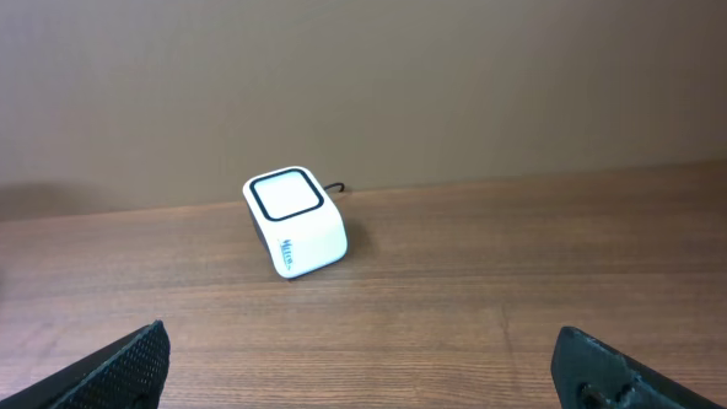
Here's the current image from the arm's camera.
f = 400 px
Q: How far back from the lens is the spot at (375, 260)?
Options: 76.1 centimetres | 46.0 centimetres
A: 46.0 centimetres
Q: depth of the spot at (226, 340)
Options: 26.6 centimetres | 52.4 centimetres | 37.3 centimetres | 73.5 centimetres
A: 37.3 centimetres
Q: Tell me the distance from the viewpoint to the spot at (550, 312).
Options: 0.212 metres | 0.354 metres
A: 0.354 metres
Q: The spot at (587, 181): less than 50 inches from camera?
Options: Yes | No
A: Yes
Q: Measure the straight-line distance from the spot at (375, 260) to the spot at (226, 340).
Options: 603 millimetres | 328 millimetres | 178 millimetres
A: 178 millimetres
